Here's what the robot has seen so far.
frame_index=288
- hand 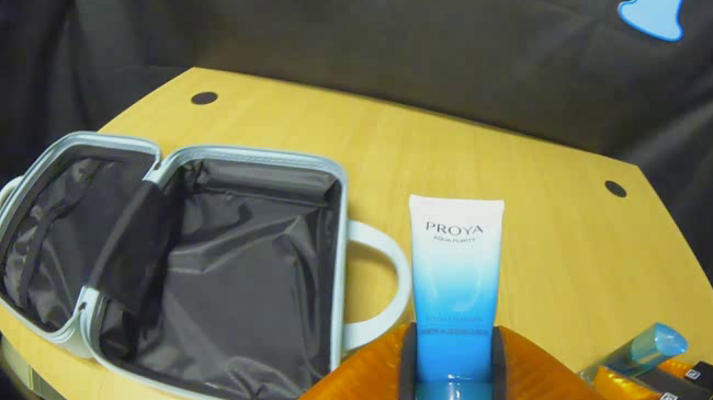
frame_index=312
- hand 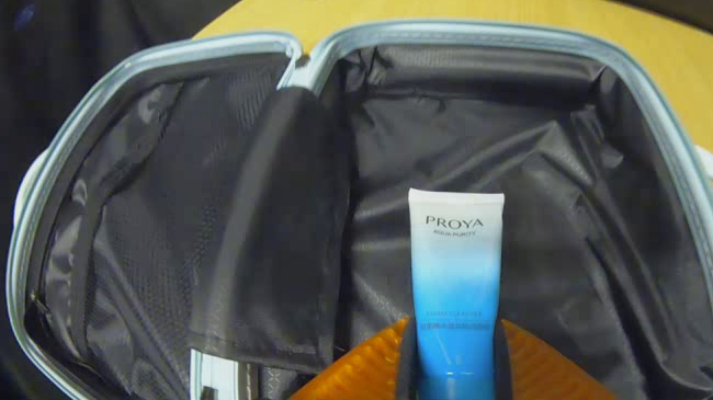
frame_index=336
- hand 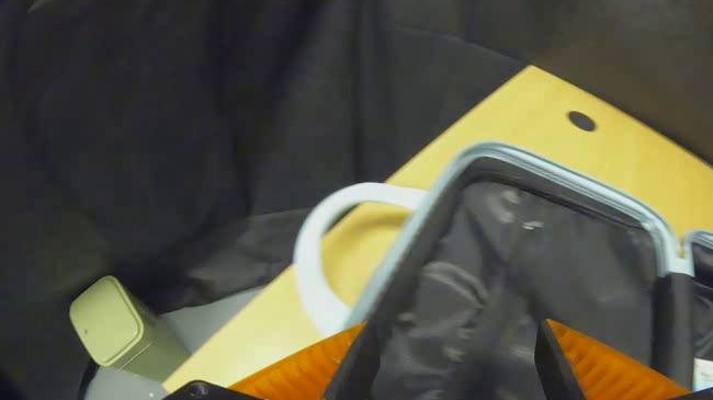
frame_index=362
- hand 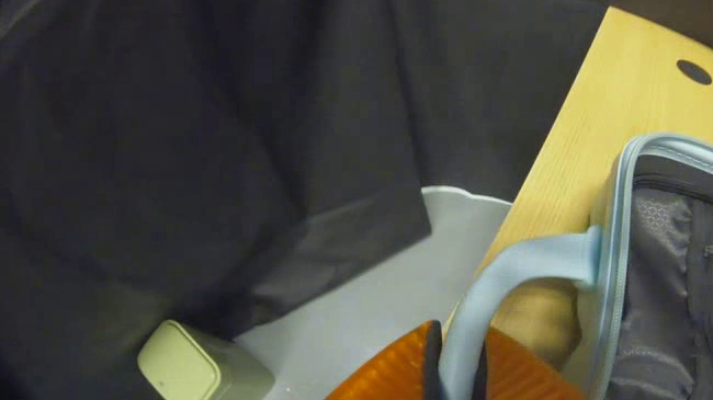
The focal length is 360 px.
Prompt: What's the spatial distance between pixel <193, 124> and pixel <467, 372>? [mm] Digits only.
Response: 453

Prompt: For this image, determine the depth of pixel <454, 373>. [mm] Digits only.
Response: 102

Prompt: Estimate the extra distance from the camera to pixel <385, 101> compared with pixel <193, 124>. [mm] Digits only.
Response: 194

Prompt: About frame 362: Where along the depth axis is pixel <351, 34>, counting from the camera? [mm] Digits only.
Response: 509

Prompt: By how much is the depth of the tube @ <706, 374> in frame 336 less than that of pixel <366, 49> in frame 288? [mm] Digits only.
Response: 418

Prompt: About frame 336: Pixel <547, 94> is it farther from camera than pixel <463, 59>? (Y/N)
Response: N

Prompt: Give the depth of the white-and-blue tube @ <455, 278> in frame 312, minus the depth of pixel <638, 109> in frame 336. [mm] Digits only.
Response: -312

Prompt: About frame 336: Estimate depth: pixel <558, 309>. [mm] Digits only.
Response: 216

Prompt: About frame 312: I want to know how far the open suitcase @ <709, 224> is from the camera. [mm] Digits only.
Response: 102

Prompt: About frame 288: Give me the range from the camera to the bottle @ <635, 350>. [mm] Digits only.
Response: 191

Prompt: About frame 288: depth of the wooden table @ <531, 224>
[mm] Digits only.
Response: 426

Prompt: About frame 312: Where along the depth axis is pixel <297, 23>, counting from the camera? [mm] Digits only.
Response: 372

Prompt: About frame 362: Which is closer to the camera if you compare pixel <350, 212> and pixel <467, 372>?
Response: pixel <467, 372>

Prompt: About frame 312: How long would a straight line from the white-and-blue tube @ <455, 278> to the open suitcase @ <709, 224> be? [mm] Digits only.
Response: 129

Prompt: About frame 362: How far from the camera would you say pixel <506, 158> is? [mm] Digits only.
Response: 749

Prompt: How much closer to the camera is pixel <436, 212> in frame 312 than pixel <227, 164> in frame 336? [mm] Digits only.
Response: 589

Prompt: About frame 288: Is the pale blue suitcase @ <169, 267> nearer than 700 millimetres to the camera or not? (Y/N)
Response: Y

